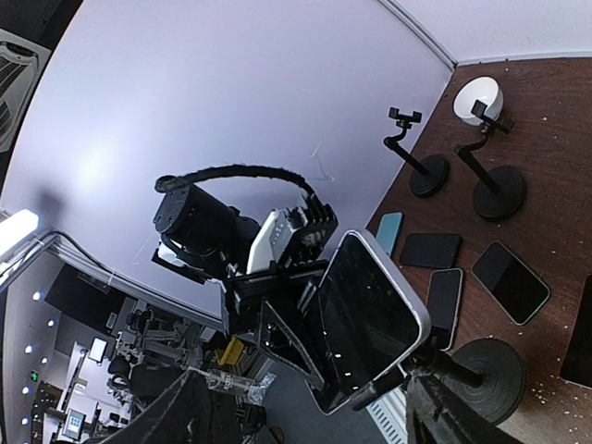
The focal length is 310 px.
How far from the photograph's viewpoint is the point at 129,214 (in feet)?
2.293

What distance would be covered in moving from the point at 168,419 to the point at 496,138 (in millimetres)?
696

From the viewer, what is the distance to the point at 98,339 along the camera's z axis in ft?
10.547

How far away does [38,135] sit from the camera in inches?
22.33

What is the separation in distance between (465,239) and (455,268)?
0.204 feet

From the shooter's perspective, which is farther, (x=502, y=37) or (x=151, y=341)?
(x=151, y=341)

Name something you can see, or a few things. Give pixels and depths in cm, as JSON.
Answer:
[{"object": "phone", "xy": [370, 314], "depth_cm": 15.6}]

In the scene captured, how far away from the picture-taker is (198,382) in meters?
0.087

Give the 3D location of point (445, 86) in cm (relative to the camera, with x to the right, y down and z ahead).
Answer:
(44.4, -40.8, 83.3)

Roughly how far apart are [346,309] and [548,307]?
37.1 centimetres

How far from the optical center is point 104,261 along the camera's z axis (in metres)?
0.709

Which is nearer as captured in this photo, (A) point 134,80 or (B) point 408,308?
(B) point 408,308

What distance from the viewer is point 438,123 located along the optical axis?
74.3 cm

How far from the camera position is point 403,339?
13.5 cm

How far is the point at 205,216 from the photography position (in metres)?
0.272

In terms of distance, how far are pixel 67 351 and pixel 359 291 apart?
503.7cm

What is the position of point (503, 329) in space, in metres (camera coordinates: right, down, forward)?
(0.307, 0.166, 0.386)

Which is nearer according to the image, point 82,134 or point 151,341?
point 82,134
